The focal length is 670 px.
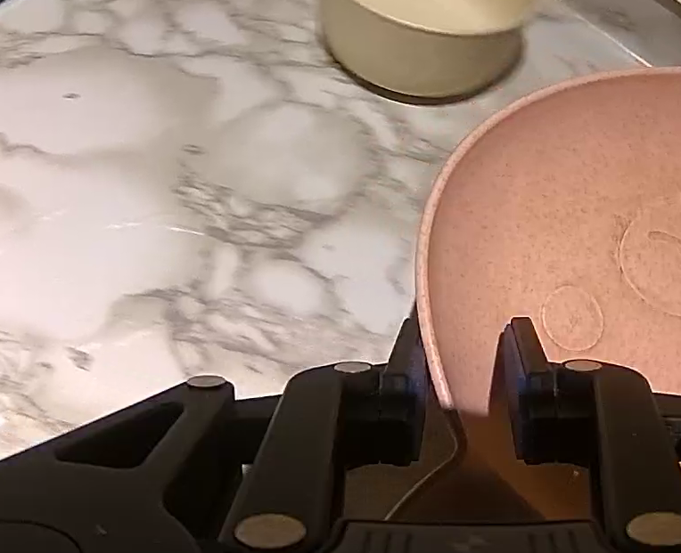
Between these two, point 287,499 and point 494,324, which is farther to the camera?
point 494,324

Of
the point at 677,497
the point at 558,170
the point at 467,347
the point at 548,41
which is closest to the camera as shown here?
the point at 677,497

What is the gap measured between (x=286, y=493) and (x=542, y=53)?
33.9cm

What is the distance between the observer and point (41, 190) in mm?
276

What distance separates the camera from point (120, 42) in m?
0.318

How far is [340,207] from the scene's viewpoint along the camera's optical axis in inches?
11.45

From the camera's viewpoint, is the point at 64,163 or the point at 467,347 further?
the point at 64,163

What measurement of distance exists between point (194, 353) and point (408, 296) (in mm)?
90

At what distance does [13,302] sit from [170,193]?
84 mm

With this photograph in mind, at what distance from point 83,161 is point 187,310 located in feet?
0.287

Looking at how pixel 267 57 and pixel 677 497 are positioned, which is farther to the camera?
pixel 267 57

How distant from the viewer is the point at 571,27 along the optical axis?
0.366 m

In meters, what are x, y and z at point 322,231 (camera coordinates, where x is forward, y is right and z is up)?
(0.284, -0.008, 0.019)

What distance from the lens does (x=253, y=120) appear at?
306 millimetres

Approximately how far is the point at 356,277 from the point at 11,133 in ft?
0.581

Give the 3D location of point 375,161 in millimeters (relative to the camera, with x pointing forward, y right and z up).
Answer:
(304, 16, 53)

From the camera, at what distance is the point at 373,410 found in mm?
103

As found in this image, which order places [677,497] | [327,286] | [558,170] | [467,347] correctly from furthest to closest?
[327,286] → [558,170] → [467,347] → [677,497]

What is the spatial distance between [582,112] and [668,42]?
8.83 inches

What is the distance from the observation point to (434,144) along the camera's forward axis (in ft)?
1.026

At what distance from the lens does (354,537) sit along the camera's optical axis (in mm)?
64

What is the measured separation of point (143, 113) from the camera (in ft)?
0.986

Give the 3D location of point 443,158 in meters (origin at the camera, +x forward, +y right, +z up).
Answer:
(0.309, 0.048, 0.056)
